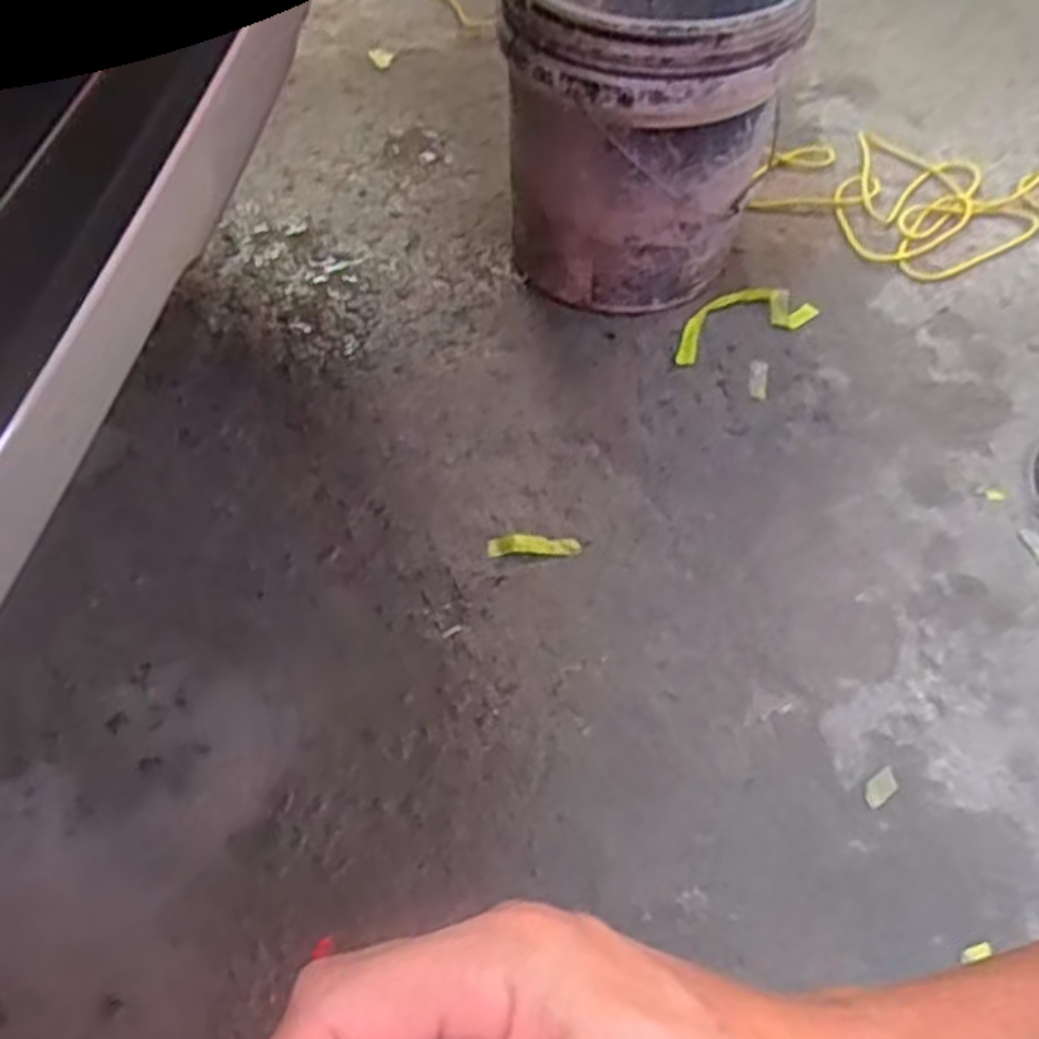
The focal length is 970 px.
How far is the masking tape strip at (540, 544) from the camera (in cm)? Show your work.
Opposite edges: (487, 546), (581, 545)
Real size ≈ 8.7 cm
Size in pixels = sqrt((581 - 487)^2 + (546 - 545)^2) = 94 px
Depth = focal length * real size / size in pixels = 970 * 8.7 / 94 = 89.8 cm
